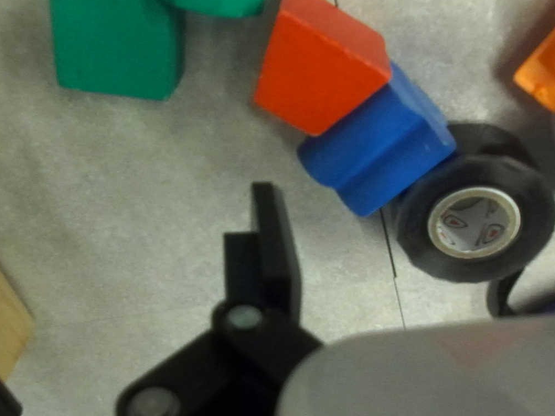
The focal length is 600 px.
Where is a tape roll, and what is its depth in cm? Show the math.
Pixel: (476, 210)
Endpoints: (436, 276), (523, 147)
Apparent span = √((523 - 436)² + (276 - 147)²) = 156 px
True span ≈ 5.7 cm
Depth = focal length × true span / apparent span = 600 × 5.7 / 156 = 21.9 cm
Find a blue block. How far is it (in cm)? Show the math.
Pixel: (370, 156)
Endpoints: (349, 114), (412, 183)
Apparent span = √((412 - 349)² + (183 - 114)²) = 93 px
True span ≈ 3.3 cm
Depth = focal length × true span / apparent span = 600 × 3.3 / 93 = 21.3 cm
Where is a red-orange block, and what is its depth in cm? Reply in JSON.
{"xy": [326, 67], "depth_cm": 18.0}
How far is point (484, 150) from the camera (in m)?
0.206
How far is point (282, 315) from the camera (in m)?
0.106
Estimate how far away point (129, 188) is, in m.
0.263
